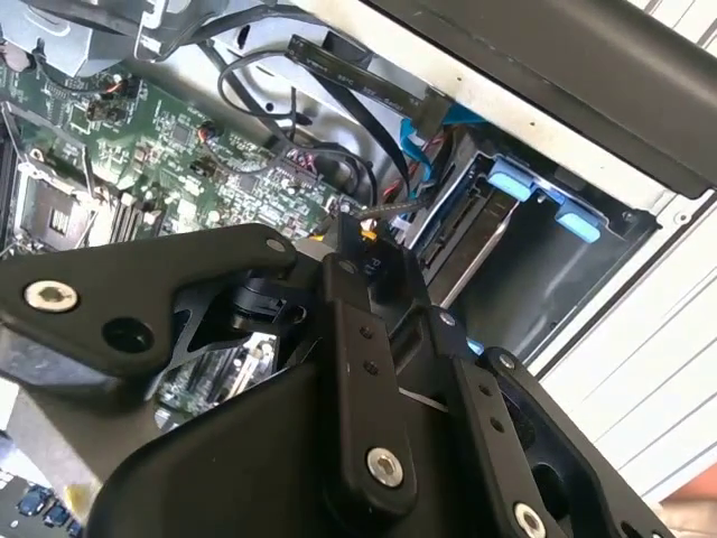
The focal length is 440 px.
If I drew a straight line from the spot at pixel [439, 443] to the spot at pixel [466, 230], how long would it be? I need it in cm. 11.5
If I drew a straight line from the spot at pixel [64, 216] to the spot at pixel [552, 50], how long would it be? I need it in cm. 37.8
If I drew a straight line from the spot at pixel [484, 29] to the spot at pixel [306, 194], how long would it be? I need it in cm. 20.4
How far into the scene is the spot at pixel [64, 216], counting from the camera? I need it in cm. 36.1
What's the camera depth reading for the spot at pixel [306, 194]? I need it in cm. 32.3
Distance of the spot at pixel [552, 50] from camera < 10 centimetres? Nope
